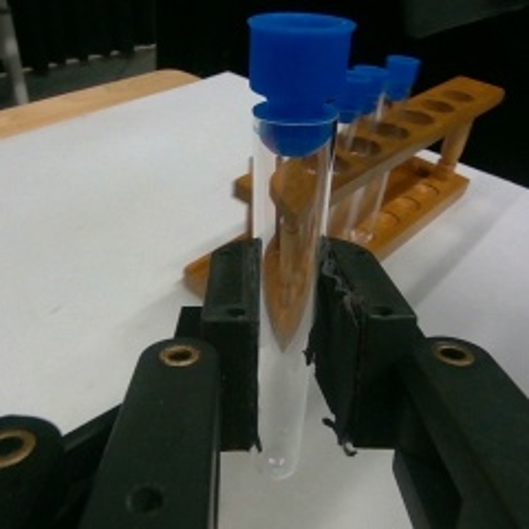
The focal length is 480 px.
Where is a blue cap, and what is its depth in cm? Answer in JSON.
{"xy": [300, 60], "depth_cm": 6.2}
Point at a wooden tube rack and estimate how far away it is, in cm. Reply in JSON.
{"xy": [391, 166], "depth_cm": 24.8}
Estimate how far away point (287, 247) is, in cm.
7.9
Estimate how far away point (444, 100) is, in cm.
31.2
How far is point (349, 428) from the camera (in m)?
0.082
